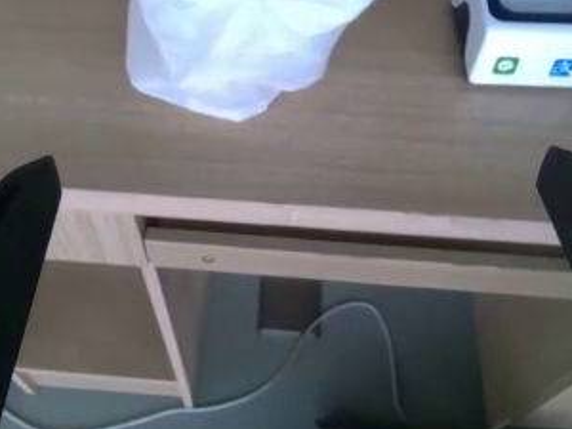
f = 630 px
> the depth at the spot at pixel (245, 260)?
approx. 21.5 inches
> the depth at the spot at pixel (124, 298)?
approx. 39.7 inches
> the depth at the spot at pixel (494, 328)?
approx. 41.6 inches
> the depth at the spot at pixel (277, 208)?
approx. 17.3 inches
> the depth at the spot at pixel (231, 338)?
approx. 43.3 inches
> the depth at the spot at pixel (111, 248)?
approx. 21.0 inches
